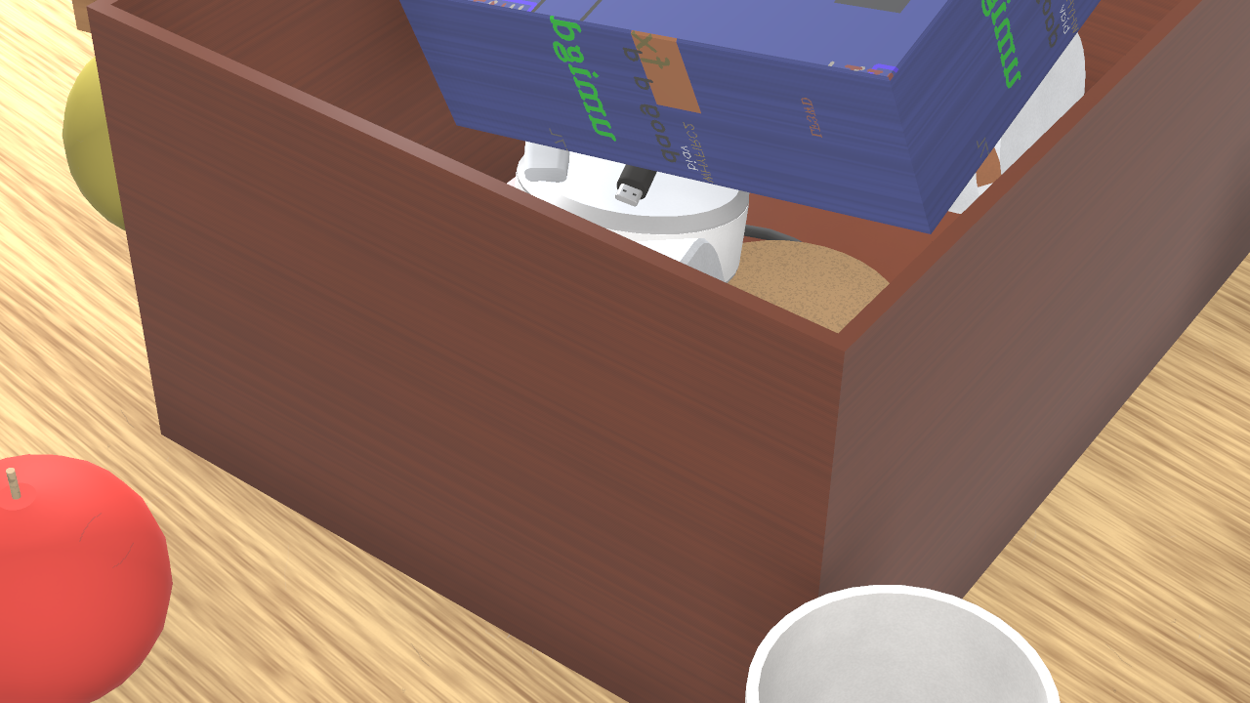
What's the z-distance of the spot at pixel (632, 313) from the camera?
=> The depth is 53.6 centimeters.
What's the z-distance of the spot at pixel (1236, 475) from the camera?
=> The depth is 71.3 centimeters.
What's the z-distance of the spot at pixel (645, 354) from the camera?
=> The depth is 54.1 centimeters.
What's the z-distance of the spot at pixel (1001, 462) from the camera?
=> The depth is 64.2 centimeters.
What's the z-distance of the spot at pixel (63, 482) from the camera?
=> The depth is 60.1 centimeters.
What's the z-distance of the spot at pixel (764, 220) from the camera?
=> The depth is 81.6 centimeters.
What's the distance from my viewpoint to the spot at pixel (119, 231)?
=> I'd estimate 80.9 centimeters.
